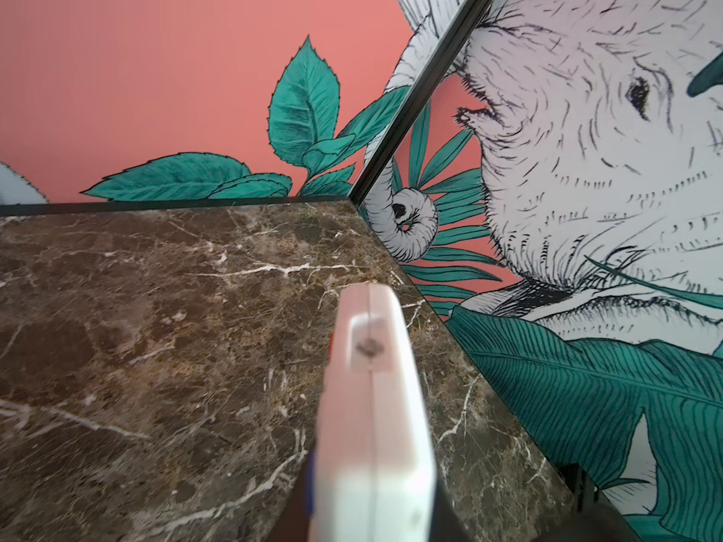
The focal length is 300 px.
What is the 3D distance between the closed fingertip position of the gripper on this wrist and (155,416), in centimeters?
30.3

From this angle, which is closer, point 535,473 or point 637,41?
point 637,41

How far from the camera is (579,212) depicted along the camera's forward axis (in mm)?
524

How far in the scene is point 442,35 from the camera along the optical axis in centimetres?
59.1

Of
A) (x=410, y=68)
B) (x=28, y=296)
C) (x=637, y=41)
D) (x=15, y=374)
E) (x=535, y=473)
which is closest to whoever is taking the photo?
(x=15, y=374)

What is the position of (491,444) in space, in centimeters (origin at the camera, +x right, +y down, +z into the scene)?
(21.9, 27.1, 51.7)

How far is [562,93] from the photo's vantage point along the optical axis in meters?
0.509

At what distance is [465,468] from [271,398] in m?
0.306

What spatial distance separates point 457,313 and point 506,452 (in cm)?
27.3

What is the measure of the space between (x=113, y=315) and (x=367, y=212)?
604mm

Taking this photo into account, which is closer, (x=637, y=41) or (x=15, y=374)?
(x=15, y=374)

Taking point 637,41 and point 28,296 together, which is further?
point 637,41

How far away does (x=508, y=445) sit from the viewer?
0.536m

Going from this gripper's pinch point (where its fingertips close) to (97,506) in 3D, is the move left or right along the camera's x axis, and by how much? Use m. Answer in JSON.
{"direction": "left", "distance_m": 0.212}

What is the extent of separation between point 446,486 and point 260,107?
532mm

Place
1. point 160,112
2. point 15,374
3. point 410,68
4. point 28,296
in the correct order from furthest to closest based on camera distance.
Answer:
point 410,68, point 160,112, point 28,296, point 15,374

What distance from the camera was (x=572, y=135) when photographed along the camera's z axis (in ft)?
1.673

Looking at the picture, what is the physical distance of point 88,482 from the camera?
0.256m

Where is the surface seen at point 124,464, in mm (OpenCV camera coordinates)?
(-208, 158, 274)

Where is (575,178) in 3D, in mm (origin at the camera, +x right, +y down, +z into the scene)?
(372, -151, 519)

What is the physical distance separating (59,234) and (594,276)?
0.780m

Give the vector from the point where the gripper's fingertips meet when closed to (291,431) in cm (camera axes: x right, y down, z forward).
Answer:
(-8.2, 12.7, 26.7)

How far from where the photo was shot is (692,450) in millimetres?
491

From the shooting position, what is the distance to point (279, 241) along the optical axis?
1.780ft

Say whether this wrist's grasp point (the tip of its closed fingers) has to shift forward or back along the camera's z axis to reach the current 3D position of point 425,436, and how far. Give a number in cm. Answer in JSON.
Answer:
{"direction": "back", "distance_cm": 4.5}

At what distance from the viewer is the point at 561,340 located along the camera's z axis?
0.581 m

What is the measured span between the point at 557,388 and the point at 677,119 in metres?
0.459
